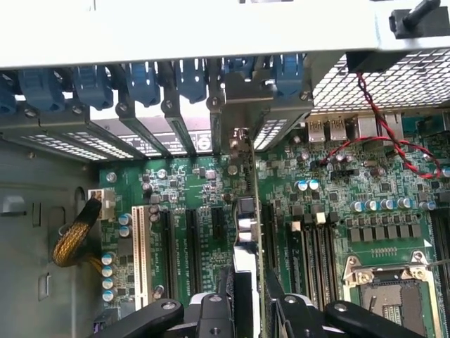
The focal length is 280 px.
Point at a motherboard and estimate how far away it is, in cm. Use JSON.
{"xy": [331, 190], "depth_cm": 23.1}
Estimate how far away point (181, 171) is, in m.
0.229
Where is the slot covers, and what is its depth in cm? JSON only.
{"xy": [176, 122], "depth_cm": 13.5}
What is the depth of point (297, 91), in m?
0.120
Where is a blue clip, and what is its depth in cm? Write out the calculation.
Pixel: (144, 77)
Edge pixels: (128, 86), (157, 81)
Size in the image = √((157 - 128)² + (86 - 81)²) = 29 px
Physical size ≈ 1.2 cm
Depth = focal length · physical size / size in the image = 280 · 1.2 / 29 = 11.6 cm
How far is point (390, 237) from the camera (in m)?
0.222
